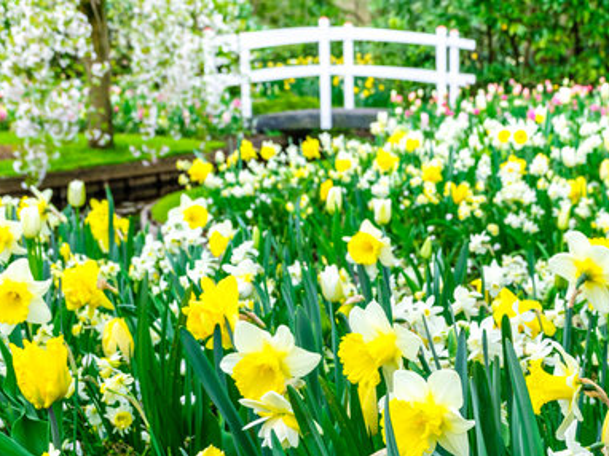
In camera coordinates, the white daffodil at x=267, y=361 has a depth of one hundred twenty-six centimetres.
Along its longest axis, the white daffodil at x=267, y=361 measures nine centimetres.
